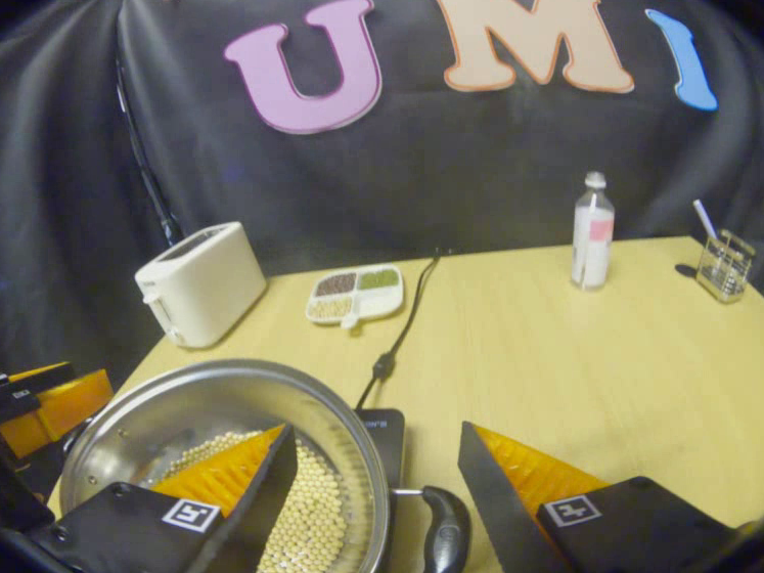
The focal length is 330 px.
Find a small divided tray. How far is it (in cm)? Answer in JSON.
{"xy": [368, 287], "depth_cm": 55.2}
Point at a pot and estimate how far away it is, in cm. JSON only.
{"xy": [218, 397], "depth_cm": 24.9}
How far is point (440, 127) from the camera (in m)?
0.497
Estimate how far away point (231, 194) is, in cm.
62.0
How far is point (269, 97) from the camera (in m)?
0.483
